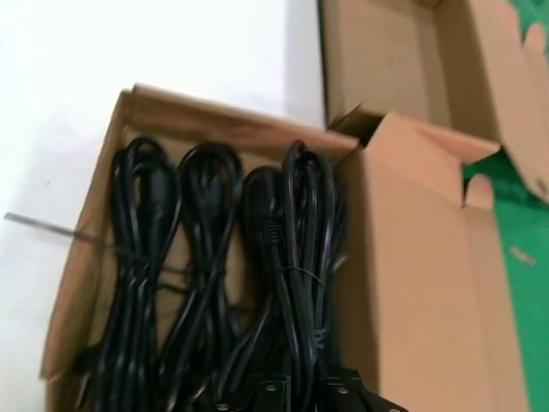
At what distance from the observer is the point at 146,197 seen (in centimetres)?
27.8

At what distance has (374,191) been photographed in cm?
32.8

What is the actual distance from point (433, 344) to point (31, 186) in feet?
1.073

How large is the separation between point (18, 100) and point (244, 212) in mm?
179

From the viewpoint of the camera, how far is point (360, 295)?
0.990 ft

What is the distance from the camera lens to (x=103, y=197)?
265 mm

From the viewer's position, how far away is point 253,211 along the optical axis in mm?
286

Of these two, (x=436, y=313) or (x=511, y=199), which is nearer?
(x=436, y=313)

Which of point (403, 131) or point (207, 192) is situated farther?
point (403, 131)

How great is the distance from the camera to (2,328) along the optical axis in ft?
0.793

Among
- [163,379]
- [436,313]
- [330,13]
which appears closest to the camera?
[163,379]

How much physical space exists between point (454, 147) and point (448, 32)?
19.7 centimetres

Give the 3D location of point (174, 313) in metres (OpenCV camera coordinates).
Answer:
(-0.069, 0.074, 0.279)

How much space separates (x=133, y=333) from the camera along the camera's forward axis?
0.779 feet

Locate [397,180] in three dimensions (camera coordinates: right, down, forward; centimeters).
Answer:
(10.8, -2.2, 35.6)

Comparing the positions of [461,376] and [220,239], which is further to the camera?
[461,376]

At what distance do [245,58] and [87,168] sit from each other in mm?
180

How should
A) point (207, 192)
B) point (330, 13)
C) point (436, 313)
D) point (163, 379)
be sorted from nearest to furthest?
point (163, 379) < point (207, 192) < point (436, 313) < point (330, 13)

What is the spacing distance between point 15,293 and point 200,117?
0.544ft

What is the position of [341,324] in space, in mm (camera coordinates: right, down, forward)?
(51, 90, 309)

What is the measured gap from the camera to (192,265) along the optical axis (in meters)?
0.286

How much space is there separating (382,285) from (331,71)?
219 mm

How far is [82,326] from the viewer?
0.792 ft
